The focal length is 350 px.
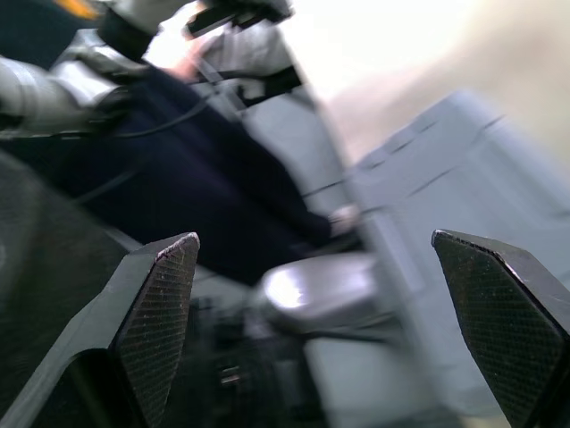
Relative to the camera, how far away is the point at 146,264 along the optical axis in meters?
0.073

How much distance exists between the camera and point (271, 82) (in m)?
0.950

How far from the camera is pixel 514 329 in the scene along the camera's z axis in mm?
67

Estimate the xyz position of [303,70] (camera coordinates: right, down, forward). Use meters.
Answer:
(0.027, -0.217, 0.532)

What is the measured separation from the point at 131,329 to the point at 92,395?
12 millimetres

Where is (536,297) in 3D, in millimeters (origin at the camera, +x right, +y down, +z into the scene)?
(45, 15, 62)

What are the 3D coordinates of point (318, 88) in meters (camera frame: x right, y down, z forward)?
(0.044, -0.166, 0.468)

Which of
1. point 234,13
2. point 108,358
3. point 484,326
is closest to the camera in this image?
point 108,358

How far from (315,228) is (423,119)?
666mm

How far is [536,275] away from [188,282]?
8.0 cm

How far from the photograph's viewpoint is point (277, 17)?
0.313 meters

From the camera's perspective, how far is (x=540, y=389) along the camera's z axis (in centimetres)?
6.1

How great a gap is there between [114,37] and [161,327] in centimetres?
35.1

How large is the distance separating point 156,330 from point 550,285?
77 mm

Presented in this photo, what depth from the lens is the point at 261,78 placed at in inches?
37.20

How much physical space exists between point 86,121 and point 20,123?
2.22 inches

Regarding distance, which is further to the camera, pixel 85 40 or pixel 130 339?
pixel 85 40

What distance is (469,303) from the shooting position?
8.5 centimetres

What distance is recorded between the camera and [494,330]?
0.245 feet

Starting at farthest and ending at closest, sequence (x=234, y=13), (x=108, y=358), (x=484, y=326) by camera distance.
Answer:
(x=234, y=13)
(x=484, y=326)
(x=108, y=358)

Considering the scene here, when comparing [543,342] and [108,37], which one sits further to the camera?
[108,37]

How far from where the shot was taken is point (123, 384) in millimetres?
60

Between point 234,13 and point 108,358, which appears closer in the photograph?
point 108,358
